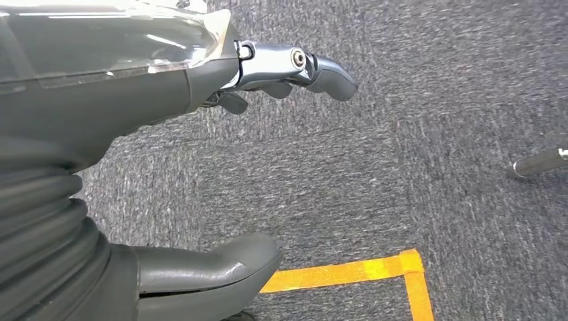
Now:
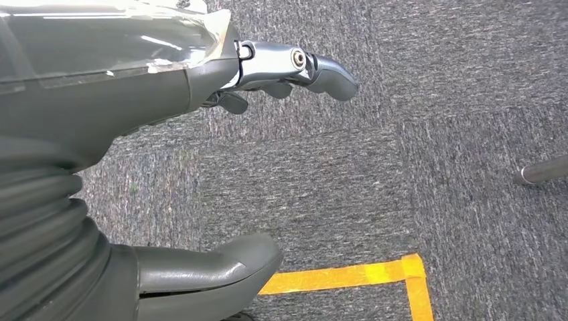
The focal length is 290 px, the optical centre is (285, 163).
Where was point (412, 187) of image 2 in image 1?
[408, 183]
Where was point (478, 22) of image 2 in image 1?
[468, 23]
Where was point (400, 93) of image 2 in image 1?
[394, 92]
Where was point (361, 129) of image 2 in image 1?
[357, 127]
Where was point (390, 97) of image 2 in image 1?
[385, 96]
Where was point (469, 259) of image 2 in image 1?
[466, 253]
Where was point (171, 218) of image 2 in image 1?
[170, 219]
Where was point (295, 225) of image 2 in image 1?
[293, 222]
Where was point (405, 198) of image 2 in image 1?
[402, 195]
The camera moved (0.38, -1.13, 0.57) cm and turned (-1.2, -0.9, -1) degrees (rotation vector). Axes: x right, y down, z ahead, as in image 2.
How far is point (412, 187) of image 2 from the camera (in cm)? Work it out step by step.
In image 1: (408, 183)
Lens distortion: small
Corrected for the turn = (408, 183) rotated by (1.2, 0.9, 1) degrees = (413, 179)
Parallax in y = 179 - 187 = -8 px, too small to triangulate
Estimated depth ≈ 46.2 cm
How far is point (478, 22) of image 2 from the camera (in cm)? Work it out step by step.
In image 1: (468, 23)
Lens distortion: small
Corrected for the turn = (468, 23) rotated by (1.2, 0.9, 1) degrees = (479, 17)
Parallax in y = 17 - 22 = -5 px, too small to triangulate
Estimated depth ≈ 50.7 cm
